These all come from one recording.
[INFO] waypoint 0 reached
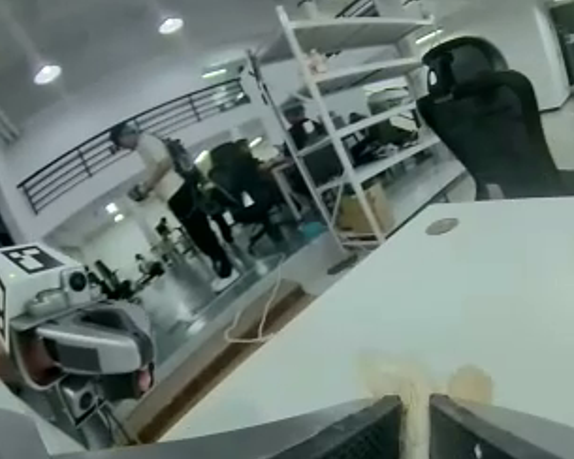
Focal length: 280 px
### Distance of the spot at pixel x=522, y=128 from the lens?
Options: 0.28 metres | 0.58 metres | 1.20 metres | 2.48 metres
0.58 metres

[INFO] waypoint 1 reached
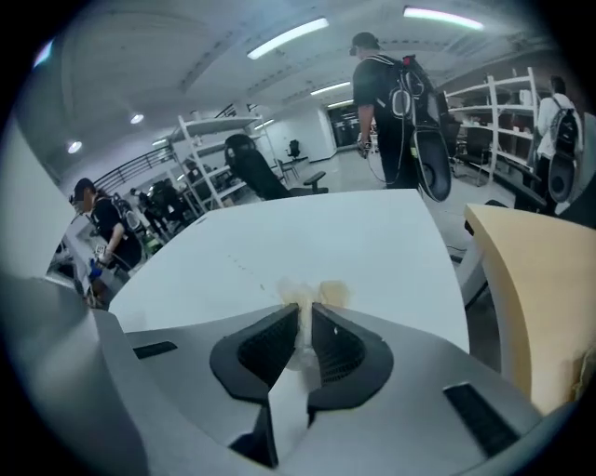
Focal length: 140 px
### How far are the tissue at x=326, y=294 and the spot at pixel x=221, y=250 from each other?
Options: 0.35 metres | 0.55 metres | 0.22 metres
0.22 metres

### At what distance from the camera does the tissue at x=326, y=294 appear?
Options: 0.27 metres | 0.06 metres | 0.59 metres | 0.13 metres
0.13 metres

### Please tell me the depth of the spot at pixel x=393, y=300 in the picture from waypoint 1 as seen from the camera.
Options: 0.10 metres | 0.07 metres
0.10 metres

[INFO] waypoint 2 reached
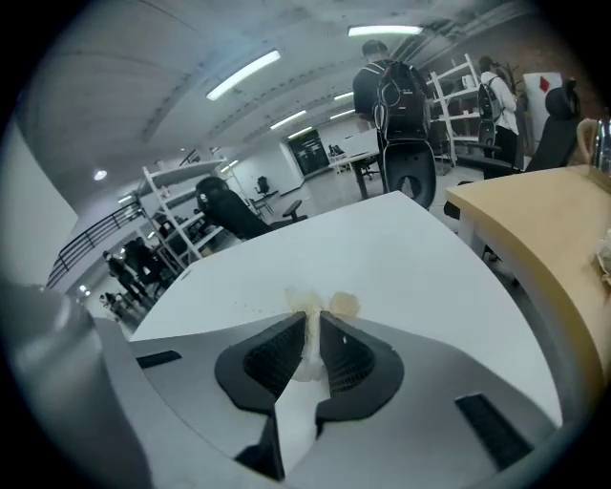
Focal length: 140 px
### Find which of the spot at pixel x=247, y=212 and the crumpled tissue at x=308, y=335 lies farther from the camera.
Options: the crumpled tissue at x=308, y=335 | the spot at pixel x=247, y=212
the spot at pixel x=247, y=212

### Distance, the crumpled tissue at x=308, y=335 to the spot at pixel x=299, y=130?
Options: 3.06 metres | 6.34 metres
6.34 metres

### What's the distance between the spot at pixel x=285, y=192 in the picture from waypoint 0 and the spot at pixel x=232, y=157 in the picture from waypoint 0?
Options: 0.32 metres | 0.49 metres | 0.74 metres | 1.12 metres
0.74 metres

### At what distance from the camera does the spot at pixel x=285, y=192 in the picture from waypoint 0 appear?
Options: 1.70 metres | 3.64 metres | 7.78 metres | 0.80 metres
3.64 metres

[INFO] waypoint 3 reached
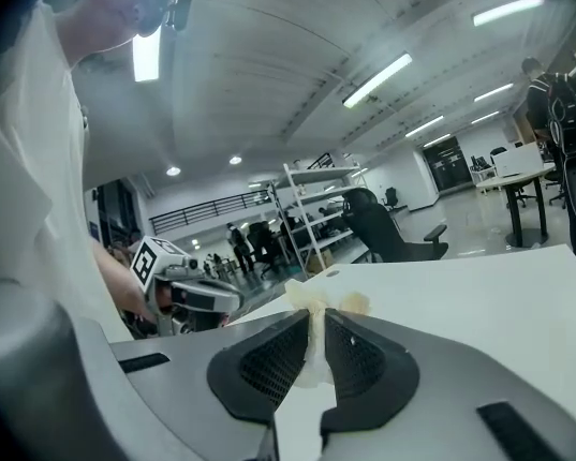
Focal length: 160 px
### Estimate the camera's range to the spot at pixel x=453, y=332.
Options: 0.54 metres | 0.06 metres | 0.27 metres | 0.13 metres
0.13 metres

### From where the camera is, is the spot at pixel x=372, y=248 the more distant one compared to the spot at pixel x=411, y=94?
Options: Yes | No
No

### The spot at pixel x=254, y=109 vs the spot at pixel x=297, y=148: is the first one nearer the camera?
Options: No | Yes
Yes

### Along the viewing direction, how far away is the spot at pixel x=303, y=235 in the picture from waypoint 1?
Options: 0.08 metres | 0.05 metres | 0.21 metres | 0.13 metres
0.21 metres

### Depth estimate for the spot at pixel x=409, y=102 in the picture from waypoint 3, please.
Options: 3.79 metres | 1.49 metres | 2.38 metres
2.38 metres

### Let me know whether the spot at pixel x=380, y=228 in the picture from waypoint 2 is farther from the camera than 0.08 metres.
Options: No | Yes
Yes

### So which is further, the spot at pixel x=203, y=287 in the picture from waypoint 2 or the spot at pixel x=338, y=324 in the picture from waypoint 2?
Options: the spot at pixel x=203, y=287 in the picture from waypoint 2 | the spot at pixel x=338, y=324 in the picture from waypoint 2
the spot at pixel x=203, y=287 in the picture from waypoint 2

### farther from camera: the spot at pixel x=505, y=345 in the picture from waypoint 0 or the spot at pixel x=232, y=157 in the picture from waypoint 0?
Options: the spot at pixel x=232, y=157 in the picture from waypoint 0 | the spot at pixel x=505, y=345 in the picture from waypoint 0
the spot at pixel x=232, y=157 in the picture from waypoint 0

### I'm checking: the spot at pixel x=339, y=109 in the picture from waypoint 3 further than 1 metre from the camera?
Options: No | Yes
Yes

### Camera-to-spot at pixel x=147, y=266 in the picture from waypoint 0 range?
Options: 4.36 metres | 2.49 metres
4.36 metres

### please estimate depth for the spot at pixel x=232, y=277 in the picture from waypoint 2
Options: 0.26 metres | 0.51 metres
0.26 metres

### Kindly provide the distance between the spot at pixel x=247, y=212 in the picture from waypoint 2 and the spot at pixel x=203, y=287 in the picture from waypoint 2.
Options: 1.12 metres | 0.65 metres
0.65 metres

